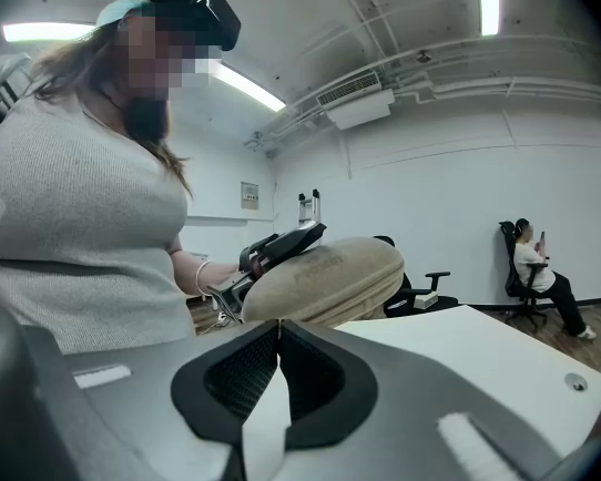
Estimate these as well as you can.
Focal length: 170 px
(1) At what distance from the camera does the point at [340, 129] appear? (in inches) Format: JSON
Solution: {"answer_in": 89.0}
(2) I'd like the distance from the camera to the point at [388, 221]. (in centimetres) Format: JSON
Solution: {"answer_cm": 216.1}
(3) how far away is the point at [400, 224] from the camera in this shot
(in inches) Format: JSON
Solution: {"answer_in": 81.4}
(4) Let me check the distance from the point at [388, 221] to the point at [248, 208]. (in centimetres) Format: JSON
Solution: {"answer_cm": 230.7}
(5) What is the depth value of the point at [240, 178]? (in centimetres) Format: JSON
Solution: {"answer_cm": 278.5}
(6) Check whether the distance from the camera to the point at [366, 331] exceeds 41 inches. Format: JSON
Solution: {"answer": false}
